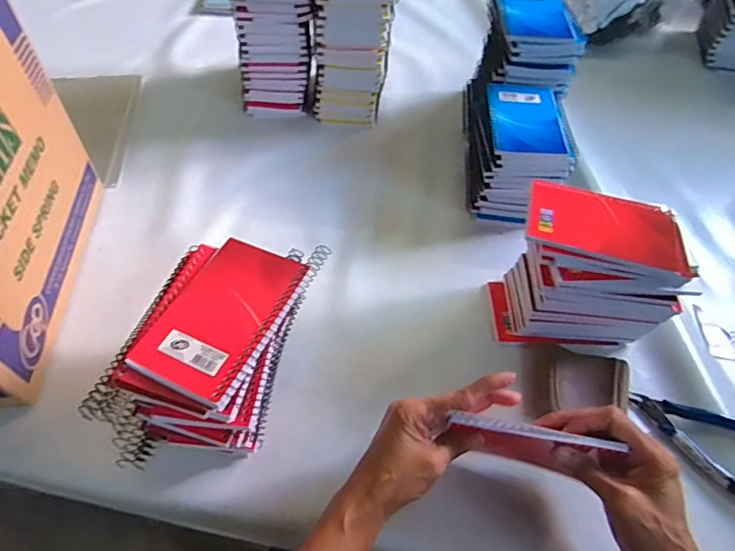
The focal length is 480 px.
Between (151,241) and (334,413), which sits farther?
(151,241)

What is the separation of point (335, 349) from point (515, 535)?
0.772 ft

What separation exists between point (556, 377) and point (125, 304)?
1.530 ft

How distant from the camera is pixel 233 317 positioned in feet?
1.19

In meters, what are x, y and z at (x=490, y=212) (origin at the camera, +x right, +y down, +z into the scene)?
(0.158, -0.081, 0.632)

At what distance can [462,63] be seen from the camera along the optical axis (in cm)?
85.5

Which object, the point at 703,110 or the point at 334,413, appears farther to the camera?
the point at 703,110

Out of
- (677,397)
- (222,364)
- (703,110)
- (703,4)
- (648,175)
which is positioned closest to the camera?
(222,364)

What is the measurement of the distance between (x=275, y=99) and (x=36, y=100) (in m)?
0.34

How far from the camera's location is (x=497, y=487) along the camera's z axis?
441 mm

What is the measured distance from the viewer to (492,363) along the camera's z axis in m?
0.52

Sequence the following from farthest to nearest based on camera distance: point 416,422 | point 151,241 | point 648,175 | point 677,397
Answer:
point 648,175 → point 151,241 → point 677,397 → point 416,422

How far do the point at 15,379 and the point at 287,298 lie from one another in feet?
0.89

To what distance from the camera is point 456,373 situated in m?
0.50

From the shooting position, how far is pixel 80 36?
32.63 inches

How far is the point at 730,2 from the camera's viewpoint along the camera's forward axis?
849 millimetres

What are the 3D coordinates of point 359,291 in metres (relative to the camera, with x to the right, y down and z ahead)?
(-0.010, 0.019, 0.571)

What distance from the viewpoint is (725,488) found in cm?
45.0

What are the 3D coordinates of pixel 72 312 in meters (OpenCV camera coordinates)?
(-0.324, 0.041, 0.514)

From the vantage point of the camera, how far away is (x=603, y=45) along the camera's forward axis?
927 millimetres

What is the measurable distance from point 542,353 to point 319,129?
0.45 metres

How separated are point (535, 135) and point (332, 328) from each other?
326mm

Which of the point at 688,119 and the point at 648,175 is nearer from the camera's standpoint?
the point at 648,175
